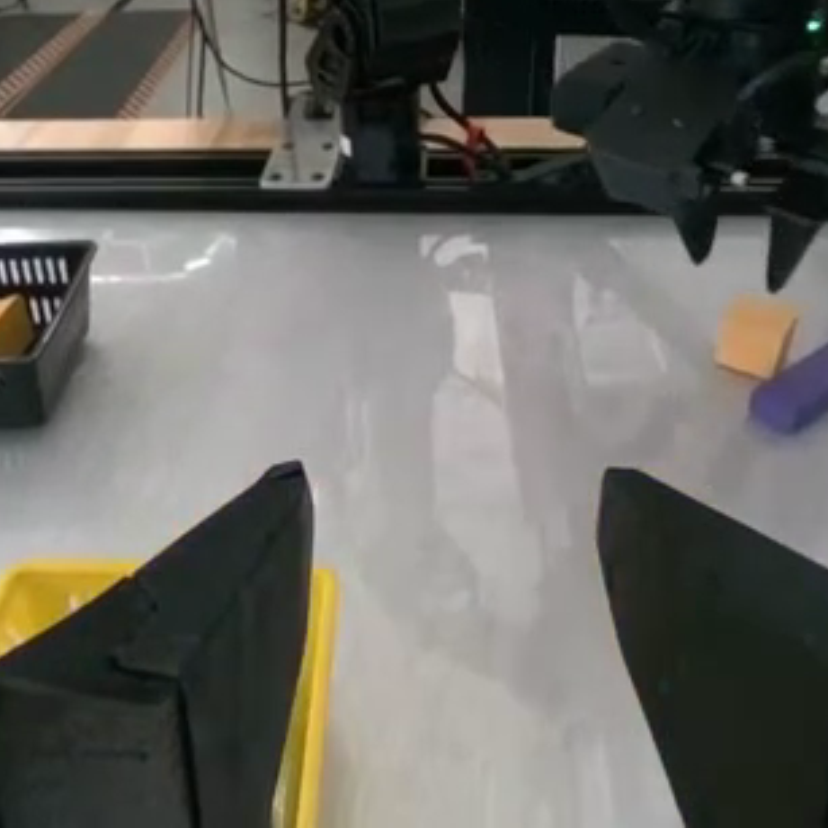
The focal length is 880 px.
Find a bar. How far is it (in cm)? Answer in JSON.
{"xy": [815, 384], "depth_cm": 45.6}
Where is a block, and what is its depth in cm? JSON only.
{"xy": [751, 341], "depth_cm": 47.9}
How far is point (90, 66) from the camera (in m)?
3.757
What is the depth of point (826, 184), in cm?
34.1
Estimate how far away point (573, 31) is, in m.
1.057
